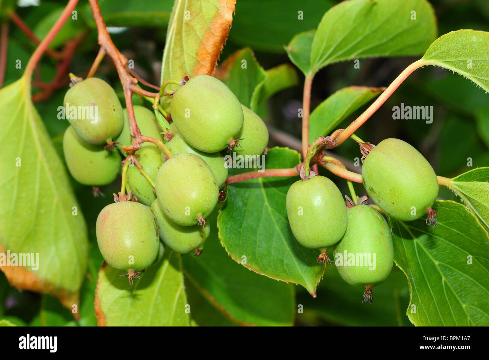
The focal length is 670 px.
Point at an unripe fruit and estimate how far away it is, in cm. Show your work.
Position in the image: (365, 249)
Edges: (365, 301), (366, 205)
Size in the image = sqrt((366 - 365)^2 + (301 - 205)^2) = 96 px
Real size ≈ 3.1 cm
Distance = focal length * real size / size in the image = 670 * 3.1 / 96 = 21.6 cm
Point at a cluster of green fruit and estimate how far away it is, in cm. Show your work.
Position in the image: (161, 175)
Edges: (97, 238), (229, 90)
Size in the image = sqrt((229 - 97)^2 + (238 - 90)^2) = 198 px
Real size ≈ 6.6 cm
Distance = focal length * real size / size in the image = 670 * 6.6 / 198 = 22.3 cm
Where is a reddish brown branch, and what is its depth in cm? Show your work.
Position in the image: (264, 174)
Edges: (226, 180), (301, 165)
Size in the image = sqrt((301 - 226)^2 + (180 - 165)^2) = 76 px
Real size ≈ 2.8 cm
Distance = focal length * real size / size in the image = 670 * 2.8 / 76 = 24.7 cm
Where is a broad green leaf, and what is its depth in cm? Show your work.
Position in the image: (267, 226)
Edges: (252, 180), (285, 281)
Size in the image = sqrt((285 - 252)^2 + (281 - 180)^2) = 106 px
Real size ≈ 4.1 cm
Distance = focal length * real size / size in the image = 670 * 4.1 / 106 = 25.9 cm
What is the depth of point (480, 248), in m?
0.233
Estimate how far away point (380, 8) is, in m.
0.295
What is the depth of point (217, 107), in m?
0.217
